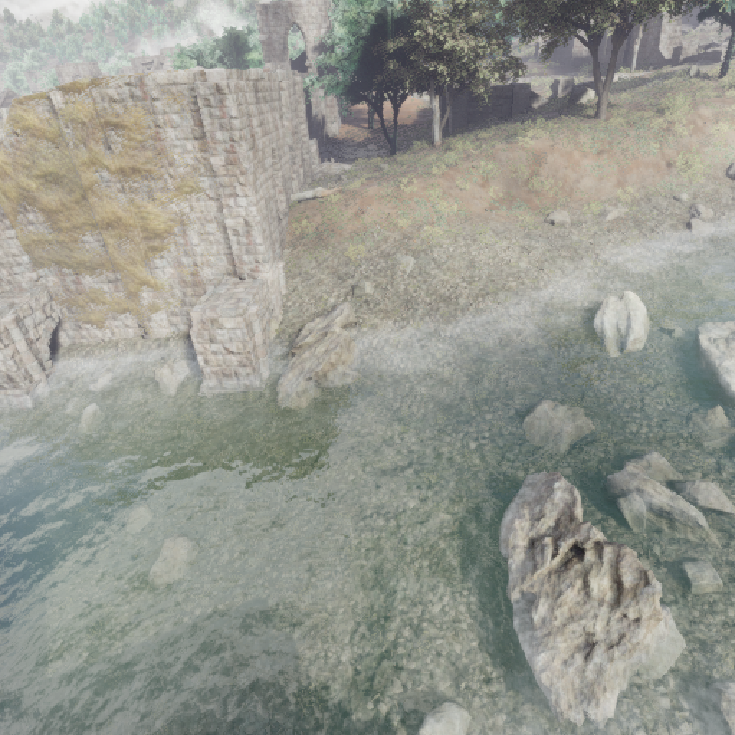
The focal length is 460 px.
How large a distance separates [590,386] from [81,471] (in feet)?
55.8

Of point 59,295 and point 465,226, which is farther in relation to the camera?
point 465,226

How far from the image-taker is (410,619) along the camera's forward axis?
9.94m

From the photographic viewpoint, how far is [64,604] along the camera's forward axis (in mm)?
11617

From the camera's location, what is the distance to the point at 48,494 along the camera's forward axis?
14685mm

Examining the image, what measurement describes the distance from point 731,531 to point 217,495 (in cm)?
1306

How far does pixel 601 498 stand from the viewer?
11.8 m

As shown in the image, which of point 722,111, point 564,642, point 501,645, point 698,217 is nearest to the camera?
point 564,642

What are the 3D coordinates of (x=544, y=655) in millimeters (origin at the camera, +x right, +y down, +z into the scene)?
(3057, 4976, 8097)

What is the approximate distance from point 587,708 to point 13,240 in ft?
74.2

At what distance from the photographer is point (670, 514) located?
35.5ft

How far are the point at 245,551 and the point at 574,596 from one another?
777cm

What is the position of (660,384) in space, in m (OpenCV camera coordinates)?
(9.33, 0.54, 14.83)

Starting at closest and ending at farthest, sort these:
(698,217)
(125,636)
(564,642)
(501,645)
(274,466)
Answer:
(564,642) → (501,645) → (125,636) → (274,466) → (698,217)

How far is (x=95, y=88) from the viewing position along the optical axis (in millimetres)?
15090

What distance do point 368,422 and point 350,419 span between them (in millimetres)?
654

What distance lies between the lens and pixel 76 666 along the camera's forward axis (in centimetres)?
1030

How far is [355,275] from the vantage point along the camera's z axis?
20670 mm

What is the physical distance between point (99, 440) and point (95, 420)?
115cm

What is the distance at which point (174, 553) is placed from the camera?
12.0m

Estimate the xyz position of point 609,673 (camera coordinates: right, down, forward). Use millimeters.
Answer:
(3944, 5004, 7668)

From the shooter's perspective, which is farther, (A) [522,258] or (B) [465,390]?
(A) [522,258]

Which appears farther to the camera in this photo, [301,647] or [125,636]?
[125,636]
